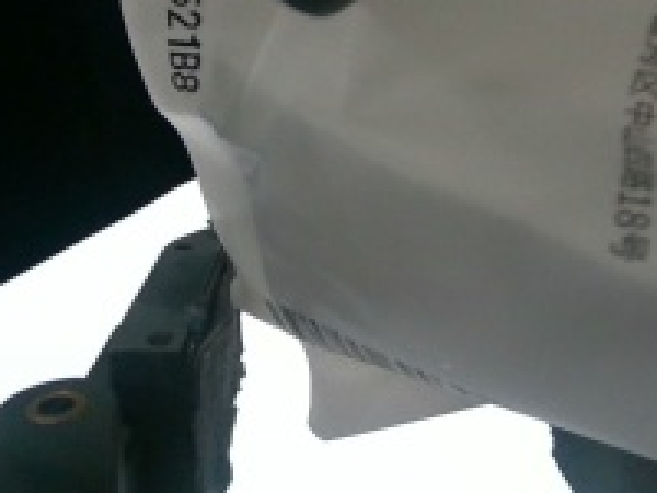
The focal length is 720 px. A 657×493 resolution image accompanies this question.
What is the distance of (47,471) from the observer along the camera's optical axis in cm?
6.3

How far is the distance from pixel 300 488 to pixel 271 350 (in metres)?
0.09

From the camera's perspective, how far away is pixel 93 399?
7.2cm

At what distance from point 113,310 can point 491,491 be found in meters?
0.23

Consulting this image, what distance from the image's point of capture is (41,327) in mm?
378

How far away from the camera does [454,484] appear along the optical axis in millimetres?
240

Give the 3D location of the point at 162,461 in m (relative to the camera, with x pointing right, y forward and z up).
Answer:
(-0.018, 0.076, -0.023)

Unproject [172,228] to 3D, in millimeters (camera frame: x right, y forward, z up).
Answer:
(-106, 483, 12)

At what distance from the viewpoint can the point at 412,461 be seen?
25.2cm

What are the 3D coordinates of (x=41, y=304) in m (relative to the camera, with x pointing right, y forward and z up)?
(-0.163, 0.403, -0.033)

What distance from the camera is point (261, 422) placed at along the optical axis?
28.2 cm

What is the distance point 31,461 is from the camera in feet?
0.21

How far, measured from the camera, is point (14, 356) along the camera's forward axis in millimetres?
353

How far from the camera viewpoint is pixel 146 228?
0.49 m
